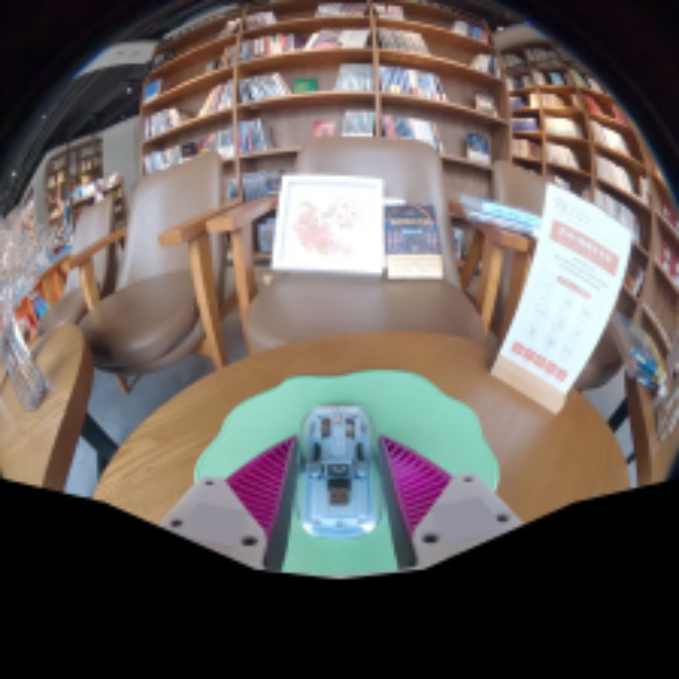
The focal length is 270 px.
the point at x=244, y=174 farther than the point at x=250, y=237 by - 850 mm.
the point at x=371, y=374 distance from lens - 274 mm.
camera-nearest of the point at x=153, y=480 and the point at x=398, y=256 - The point at x=153, y=480.
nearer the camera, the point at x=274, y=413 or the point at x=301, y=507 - The point at x=301, y=507.
